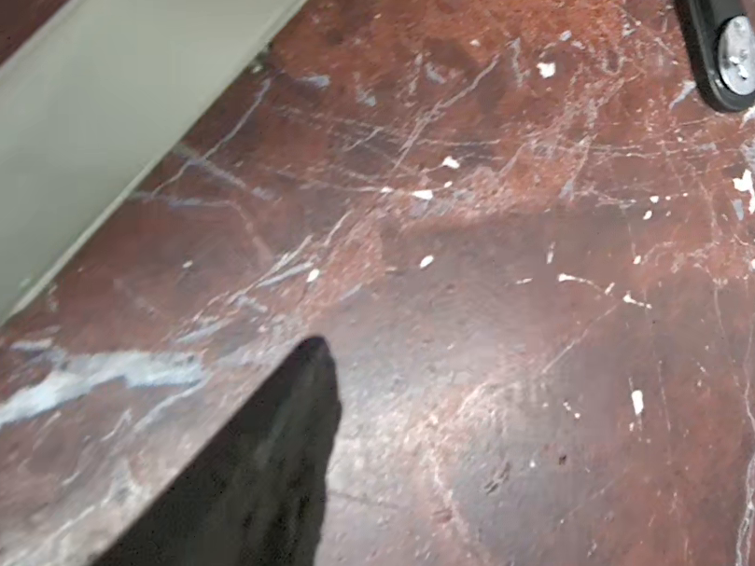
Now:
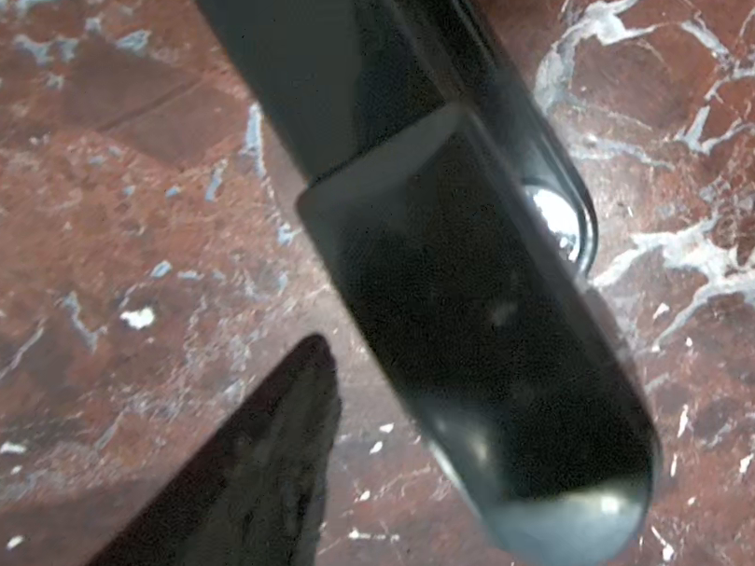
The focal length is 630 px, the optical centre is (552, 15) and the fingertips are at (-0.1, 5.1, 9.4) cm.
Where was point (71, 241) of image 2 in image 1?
[526, 0]
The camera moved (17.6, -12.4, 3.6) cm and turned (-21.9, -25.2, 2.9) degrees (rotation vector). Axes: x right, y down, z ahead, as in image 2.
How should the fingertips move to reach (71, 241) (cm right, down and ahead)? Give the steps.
In image 1: (526, 0)
Lens distortion: small
Without the rotation = (526, 0) rotated by (21.9, 25.2, -2.9) degrees = (825, -280)
Disparity in x = 825 − 71 = 754 px
Pixels from centre = 825 − 552 = 273 px
Depth = (focal length × move right − pixels from centre × move ahead) ÷ disparity = (630 × 17.6 − 273 × 3.6) ÷ 754 = (11088 − 982.8) ÷ 754 = 10105.2 ÷ 754 = 13.4 cm
Right of the camera ≈ -10.3 cm
Down from the camera ≈ 4.5 cm
Offset = (right, down, depth) − fingertips = (-10.3, 4.5, 13.4) − (-0.1, 5.1, 9.4) = (-10.2, -0.6, 4.0) cm
Would the fingertips close on that exact spot? no
